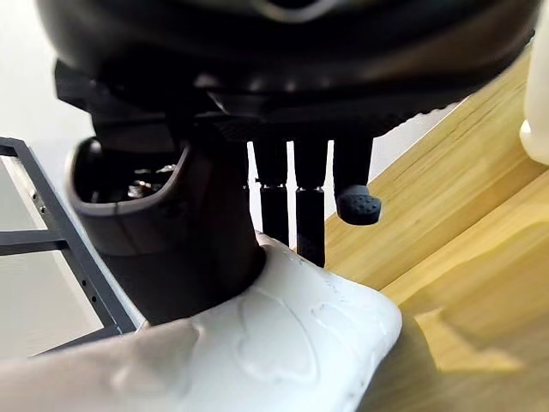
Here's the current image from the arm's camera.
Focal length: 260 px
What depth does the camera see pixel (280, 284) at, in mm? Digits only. 85
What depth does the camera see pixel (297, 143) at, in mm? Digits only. 109
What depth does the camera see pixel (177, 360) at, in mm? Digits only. 57
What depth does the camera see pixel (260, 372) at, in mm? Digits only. 62
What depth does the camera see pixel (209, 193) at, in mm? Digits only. 58
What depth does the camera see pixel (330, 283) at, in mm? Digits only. 103
